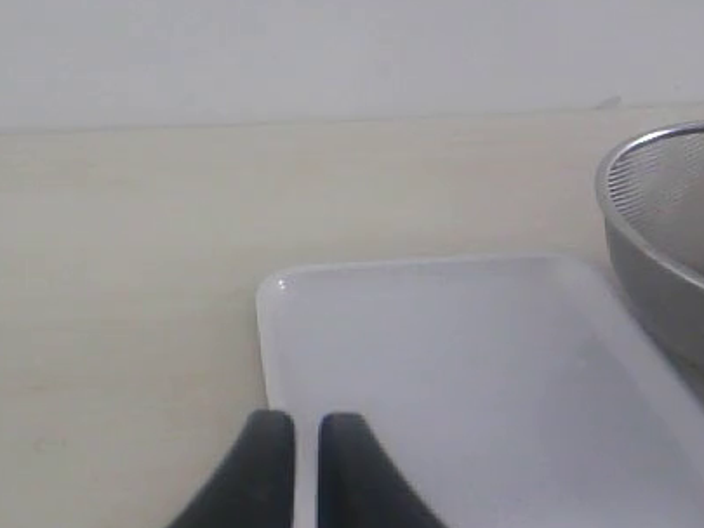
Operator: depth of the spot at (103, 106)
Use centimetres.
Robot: It's roughly 64.2 centimetres from the lens.
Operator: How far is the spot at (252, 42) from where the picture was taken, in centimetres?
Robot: Close to 63.5 centimetres.
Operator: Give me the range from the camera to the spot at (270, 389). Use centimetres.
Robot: Maybe 39.7 centimetres.
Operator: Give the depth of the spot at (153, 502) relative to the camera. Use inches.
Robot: 13.5 inches or so.
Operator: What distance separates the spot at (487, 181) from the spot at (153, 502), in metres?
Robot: Looks like 0.341 metres.
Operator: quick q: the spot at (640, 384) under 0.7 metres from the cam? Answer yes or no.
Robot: Yes.
